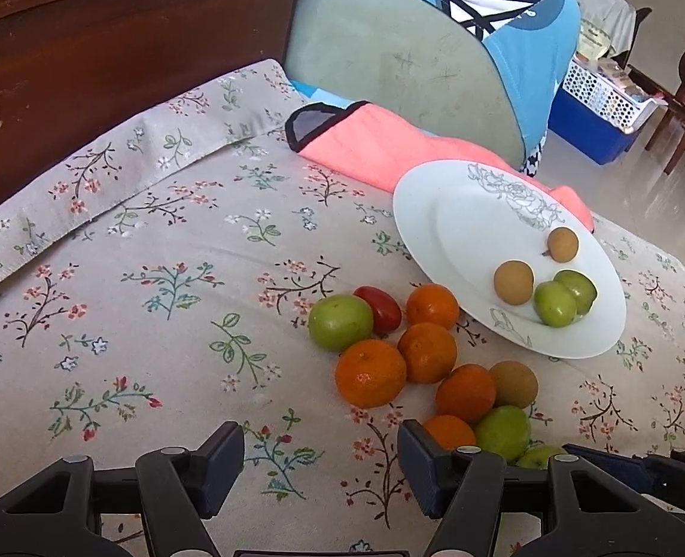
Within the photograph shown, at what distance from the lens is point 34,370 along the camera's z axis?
18.3cm

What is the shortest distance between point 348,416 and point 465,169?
0.852 ft

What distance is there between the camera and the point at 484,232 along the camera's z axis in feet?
1.110

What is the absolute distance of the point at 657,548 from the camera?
51 millimetres

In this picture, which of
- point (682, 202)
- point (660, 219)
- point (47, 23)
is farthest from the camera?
point (682, 202)

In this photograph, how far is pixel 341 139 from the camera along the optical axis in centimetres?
36.1

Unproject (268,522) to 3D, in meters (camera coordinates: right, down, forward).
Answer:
(-0.030, 0.100, 0.163)

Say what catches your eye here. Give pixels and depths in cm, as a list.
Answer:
- blue-covered sofa (443, 30): 43.1 cm
- plate (443, 209): 34.0 cm
- dark wooden headboard (84, 60): 24.2 cm

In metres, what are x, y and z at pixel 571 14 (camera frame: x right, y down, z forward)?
(0.244, -0.287, 0.370)

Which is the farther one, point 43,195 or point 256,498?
point 43,195

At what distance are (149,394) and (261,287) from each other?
3.56 inches

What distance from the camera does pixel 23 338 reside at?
19.3 cm

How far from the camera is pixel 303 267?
0.894ft

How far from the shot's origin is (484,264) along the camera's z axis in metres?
0.310

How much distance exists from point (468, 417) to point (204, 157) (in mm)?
284

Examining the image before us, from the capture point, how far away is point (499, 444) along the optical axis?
191mm

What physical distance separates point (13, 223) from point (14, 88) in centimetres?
8.6

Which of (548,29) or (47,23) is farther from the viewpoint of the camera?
(548,29)
